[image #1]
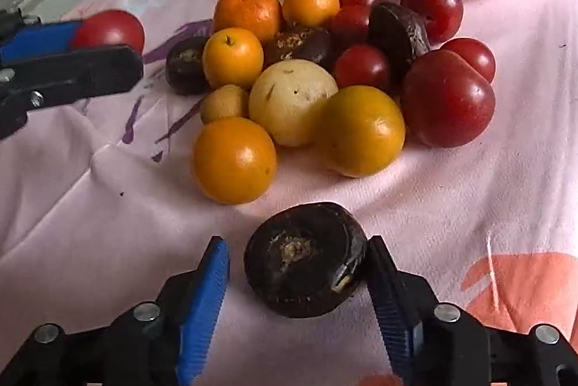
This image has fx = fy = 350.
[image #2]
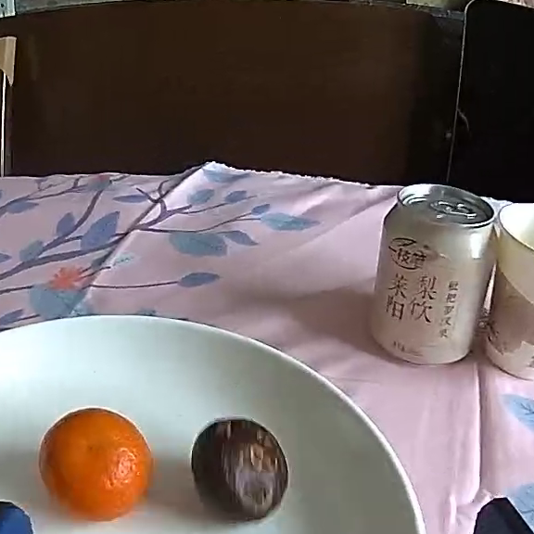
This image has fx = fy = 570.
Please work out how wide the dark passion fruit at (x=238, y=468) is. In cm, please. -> 3.8 cm
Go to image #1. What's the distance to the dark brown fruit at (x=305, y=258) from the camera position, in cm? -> 10.9 cm
